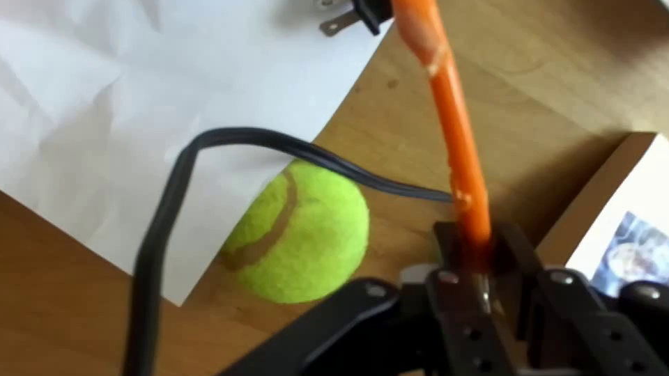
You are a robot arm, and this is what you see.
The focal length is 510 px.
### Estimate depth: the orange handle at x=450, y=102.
Around 13.4 centimeters.

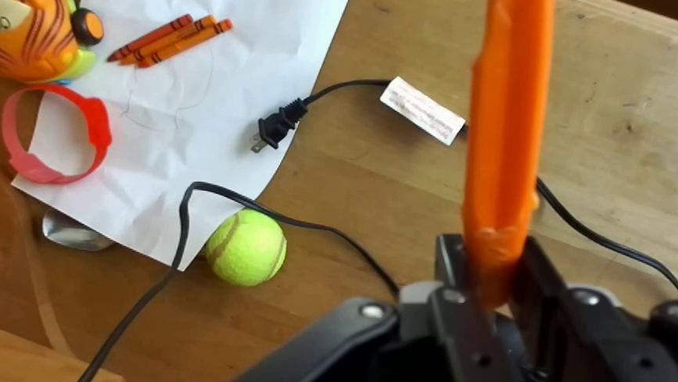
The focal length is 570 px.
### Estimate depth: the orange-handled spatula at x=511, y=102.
Around 13.2 centimeters.

